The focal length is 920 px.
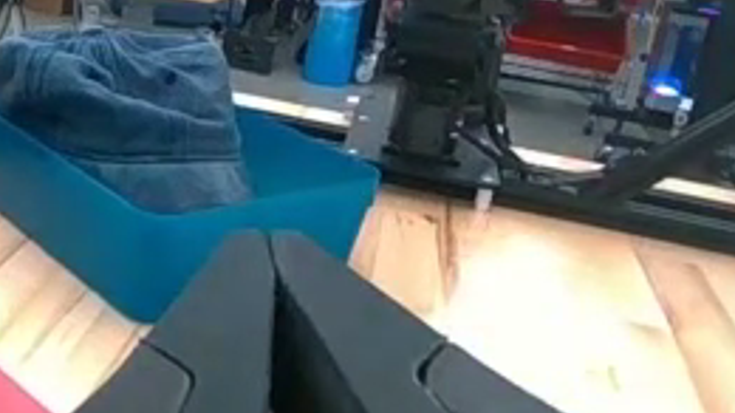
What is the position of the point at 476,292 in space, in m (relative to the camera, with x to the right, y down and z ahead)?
(0.065, 0.054, 0.619)

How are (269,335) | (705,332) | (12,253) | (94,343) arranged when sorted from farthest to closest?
(705,332), (12,253), (94,343), (269,335)

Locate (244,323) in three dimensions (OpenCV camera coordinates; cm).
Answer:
(-1.1, 1.0, 8.0)

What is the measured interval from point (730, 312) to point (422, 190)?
9.20 inches

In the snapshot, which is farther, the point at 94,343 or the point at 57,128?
the point at 57,128

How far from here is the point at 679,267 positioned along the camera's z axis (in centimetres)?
73.6

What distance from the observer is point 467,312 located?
585mm

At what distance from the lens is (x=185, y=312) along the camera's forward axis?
82 millimetres

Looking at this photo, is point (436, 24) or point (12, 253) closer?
point (12, 253)

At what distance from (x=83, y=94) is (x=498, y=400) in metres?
0.505

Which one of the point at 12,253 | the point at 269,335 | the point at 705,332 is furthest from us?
the point at 705,332

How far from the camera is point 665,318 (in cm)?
64.2

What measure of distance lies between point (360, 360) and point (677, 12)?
4.703 m

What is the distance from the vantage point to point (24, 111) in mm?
541

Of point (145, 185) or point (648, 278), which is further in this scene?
point (648, 278)

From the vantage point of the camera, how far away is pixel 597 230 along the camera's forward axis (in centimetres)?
77.2

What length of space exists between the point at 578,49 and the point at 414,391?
495.0 centimetres

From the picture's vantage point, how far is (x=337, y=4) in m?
4.518

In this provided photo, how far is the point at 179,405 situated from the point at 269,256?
0.034 m

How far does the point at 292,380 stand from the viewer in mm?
89

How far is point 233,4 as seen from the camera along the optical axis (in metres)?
2.166

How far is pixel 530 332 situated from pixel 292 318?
1.665 feet

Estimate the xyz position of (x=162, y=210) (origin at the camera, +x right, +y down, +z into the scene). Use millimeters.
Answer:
(-122, 3, 532)
